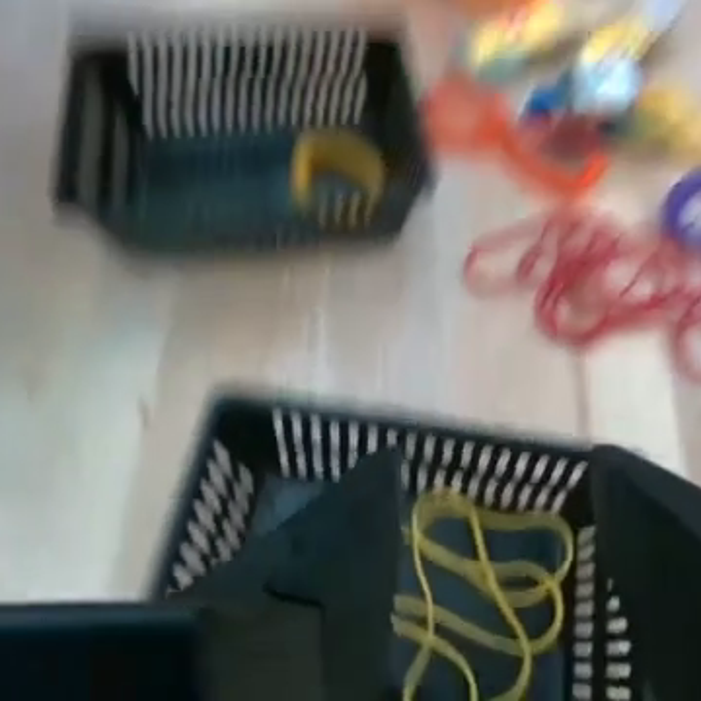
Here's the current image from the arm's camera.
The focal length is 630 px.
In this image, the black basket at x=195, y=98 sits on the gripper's left.
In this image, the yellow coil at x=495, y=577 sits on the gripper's right.
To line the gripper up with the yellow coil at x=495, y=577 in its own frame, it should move 1.2 cm right and 11.1 cm down.
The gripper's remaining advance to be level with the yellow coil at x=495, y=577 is 10.8 cm.
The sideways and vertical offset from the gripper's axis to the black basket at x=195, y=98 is 13.6 cm left and 7.0 cm up.
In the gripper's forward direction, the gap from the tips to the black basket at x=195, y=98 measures 25.3 cm.
